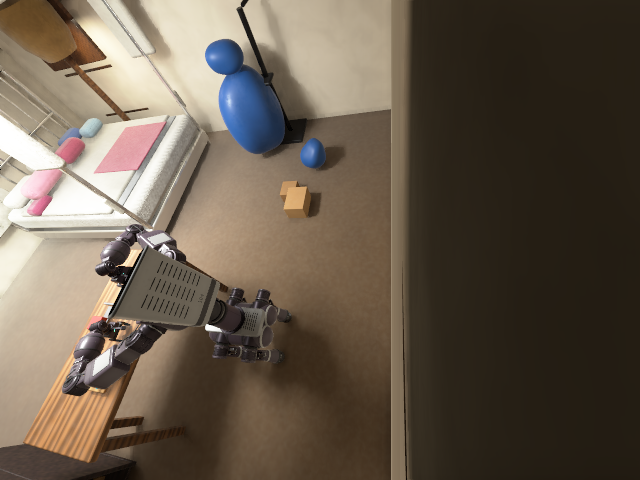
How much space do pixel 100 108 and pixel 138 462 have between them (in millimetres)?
4713

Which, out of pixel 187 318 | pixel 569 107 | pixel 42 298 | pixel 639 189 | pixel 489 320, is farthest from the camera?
pixel 42 298

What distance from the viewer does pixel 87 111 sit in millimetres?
4128

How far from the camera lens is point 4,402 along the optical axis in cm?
262.4

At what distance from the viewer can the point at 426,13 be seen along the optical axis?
30.29 inches

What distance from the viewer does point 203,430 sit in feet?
6.825

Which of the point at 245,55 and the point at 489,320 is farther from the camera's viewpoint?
the point at 245,55

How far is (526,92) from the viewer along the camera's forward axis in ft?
0.660

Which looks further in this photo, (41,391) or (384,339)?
(41,391)

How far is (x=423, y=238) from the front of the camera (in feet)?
2.748

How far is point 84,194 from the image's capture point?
3043 mm

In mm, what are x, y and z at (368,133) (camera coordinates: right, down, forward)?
(616, -1353, 3313)

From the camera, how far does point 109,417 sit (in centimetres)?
151.4

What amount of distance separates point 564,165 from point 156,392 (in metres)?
3.030

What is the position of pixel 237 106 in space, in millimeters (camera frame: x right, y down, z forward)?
(-888, -1437, 2808)

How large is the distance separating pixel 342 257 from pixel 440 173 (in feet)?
6.621

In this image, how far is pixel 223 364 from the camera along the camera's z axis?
7.550ft

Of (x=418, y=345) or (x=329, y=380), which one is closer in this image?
(x=418, y=345)

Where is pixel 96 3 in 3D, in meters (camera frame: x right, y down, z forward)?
(-2.181, -2.307, 2.545)

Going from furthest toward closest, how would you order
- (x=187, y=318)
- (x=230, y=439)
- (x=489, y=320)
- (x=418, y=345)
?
(x=230, y=439)
(x=187, y=318)
(x=418, y=345)
(x=489, y=320)

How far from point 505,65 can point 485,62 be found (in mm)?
64

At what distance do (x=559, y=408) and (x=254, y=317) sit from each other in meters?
1.805

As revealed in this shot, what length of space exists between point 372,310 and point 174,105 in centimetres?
397.7
